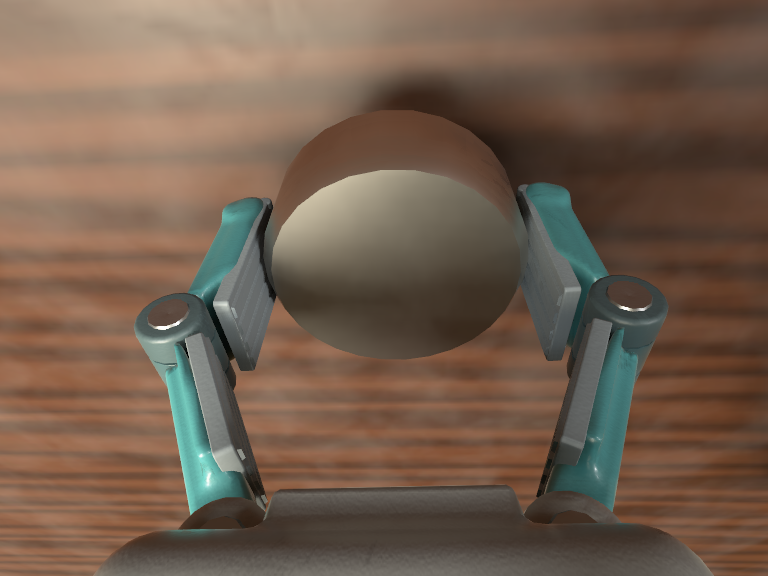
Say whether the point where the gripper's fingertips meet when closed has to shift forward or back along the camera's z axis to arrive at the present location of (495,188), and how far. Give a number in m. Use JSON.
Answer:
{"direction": "back", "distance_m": 0.026}

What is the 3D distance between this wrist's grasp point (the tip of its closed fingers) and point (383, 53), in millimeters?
56

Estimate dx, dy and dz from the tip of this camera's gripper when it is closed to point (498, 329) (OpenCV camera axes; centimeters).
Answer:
(4.9, 3.1, 8.0)

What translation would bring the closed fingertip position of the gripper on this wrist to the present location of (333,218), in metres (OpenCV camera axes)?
(-0.015, -0.004, -0.024)

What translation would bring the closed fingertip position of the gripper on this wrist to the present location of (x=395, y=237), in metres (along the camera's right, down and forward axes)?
(0.000, 0.000, -0.021)

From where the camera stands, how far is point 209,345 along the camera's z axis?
0.321ft

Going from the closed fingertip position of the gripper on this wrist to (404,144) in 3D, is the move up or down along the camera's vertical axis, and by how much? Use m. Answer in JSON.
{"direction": "up", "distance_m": 0.019}

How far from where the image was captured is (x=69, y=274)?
0.652ft

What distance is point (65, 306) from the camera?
0.211 meters

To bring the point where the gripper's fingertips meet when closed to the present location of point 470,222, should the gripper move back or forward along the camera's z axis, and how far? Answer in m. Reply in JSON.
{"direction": "back", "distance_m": 0.024}

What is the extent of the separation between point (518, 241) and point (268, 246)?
0.062m

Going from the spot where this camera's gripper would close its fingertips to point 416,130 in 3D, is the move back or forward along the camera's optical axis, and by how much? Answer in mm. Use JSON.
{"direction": "back", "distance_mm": 25}

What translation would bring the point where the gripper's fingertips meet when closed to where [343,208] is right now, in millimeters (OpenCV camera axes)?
(-12, -6, -26)

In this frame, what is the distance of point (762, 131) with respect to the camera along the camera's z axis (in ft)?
0.500

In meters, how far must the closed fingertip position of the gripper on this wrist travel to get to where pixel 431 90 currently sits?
0.050

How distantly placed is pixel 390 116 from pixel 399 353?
6.7 cm

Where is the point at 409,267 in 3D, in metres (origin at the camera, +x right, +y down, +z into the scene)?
(0.006, -0.005, 0.121)

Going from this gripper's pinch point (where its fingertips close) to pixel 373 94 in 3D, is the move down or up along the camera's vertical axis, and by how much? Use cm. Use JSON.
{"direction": "up", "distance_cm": 4.7}

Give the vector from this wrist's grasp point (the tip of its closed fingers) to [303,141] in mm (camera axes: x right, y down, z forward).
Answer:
(-30, -36, 22)

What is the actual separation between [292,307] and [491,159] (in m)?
0.065
